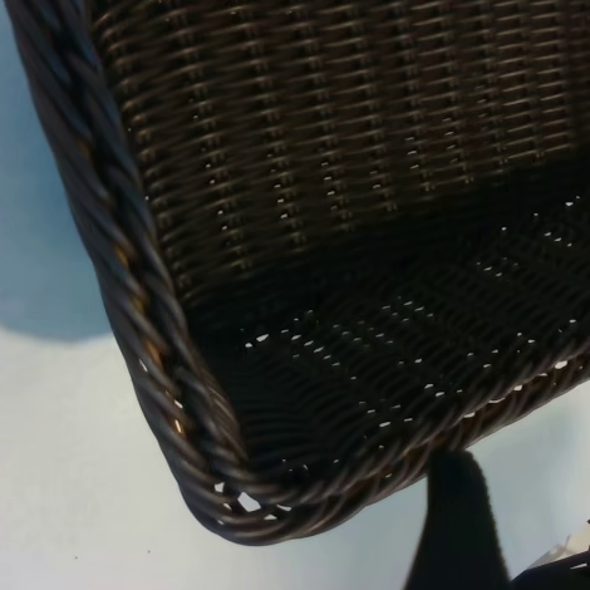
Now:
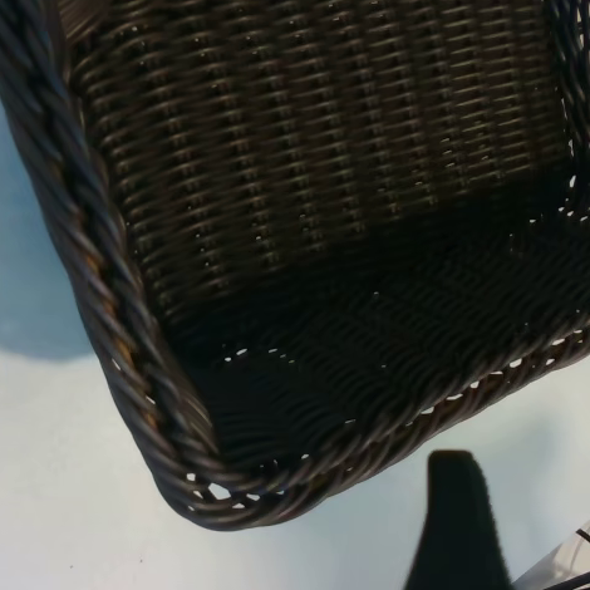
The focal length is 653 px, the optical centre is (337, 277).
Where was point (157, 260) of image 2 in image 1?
[177, 238]
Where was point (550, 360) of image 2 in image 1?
out of view
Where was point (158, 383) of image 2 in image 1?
[189, 388]
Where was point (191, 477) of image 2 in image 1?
[219, 488]
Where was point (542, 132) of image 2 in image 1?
[585, 109]
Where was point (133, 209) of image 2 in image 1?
[154, 182]
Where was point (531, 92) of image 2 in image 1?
[576, 65]
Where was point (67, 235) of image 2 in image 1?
[93, 222]
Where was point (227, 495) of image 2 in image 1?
[257, 506]
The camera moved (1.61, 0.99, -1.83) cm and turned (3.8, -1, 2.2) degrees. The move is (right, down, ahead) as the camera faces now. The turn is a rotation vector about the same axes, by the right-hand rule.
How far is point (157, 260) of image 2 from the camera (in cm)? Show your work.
Match in image 1: (177, 238)
Lens distortion: small
Corrected for the turn = (177, 238) rotated by (-3.8, 1, -2.2) degrees = (189, 287)
Shift in x = 189 - 157 = 32 px
Pixels from centre = 189 - 337 = -148 px
Depth = (focal length * move right - pixels from centre * move ahead) / shift = (653 * 1.61 - (-148) * (-1.83)) / 32 = (1051.33 - 270.84) / 32 = 780.49 / 32 = 24.4 cm
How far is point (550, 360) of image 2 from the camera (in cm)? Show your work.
Match in image 1: out of view, so can't triangulate
Depth: about 23.6 cm
